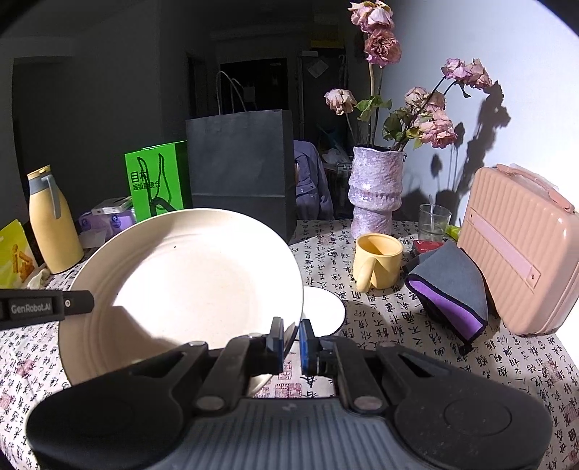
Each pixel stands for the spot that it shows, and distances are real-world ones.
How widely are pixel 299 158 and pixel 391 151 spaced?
77.5 cm

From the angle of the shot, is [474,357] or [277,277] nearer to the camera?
[277,277]

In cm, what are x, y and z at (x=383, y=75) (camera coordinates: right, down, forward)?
(63.3, -126.7, 143.0)

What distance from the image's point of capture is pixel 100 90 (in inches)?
80.10

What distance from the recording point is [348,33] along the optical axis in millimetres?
2016

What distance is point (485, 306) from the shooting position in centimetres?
36.5

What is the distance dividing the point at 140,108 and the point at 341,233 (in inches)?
113.38

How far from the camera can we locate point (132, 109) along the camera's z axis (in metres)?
2.27

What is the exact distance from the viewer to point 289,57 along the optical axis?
130.66 inches

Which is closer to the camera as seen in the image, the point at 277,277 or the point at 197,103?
the point at 277,277

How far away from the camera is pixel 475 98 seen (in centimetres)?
55.9

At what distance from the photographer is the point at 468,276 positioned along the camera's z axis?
1.389ft

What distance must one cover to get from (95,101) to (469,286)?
142.82 inches

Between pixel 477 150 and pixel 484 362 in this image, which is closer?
pixel 484 362

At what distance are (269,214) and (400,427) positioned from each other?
627 mm

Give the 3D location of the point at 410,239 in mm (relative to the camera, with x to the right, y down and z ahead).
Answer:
(341, -63, 708)

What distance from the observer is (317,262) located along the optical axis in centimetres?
60.7

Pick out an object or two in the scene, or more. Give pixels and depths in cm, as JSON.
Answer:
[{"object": "yellow mug", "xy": [376, 266], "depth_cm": 48.8}, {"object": "vase", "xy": [375, 192], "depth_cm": 60.4}]
